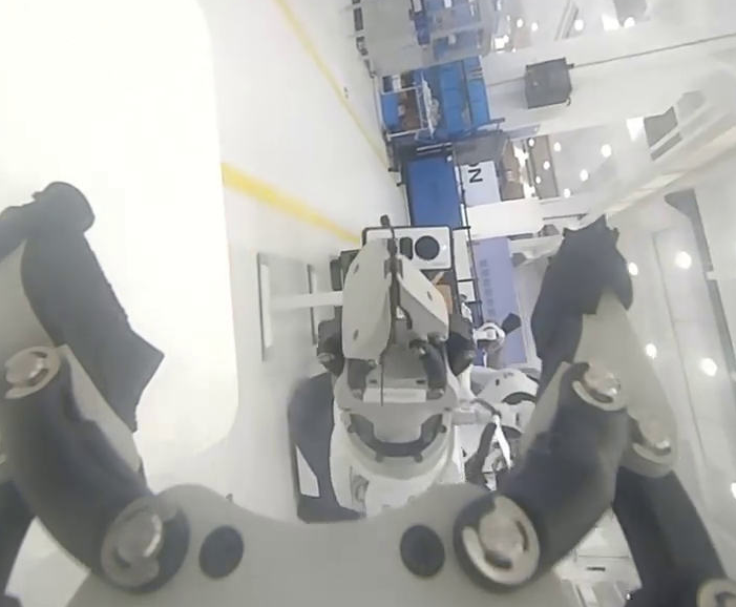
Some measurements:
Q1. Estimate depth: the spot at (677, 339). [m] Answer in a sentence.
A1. The spot at (677, 339) sits 6.11 meters from the camera.

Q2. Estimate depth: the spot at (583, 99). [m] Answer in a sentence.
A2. The spot at (583, 99) sits 5.25 meters from the camera.

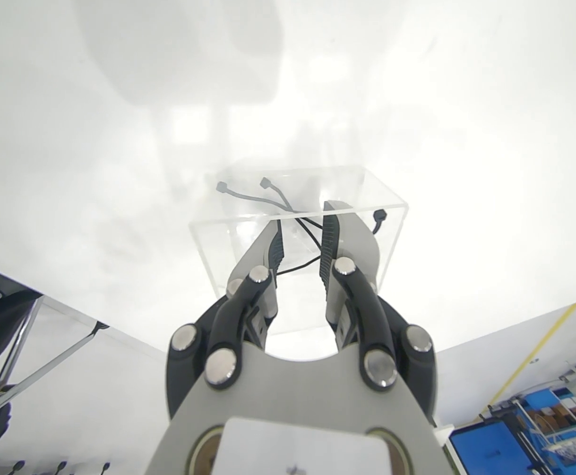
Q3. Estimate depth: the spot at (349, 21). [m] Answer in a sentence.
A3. The spot at (349, 21) sits 0.08 meters from the camera.

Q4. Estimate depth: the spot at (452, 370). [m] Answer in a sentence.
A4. The spot at (452, 370) sits 2.53 meters from the camera.

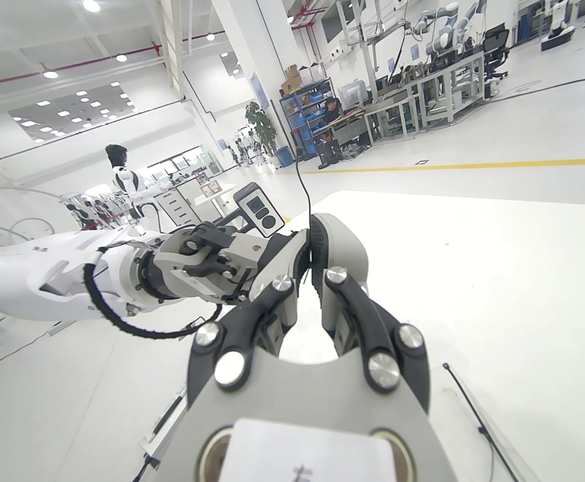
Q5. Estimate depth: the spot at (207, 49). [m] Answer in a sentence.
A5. The spot at (207, 49) sits 5.91 meters from the camera.

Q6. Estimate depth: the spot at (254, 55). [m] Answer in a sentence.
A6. The spot at (254, 55) sits 4.22 meters from the camera.

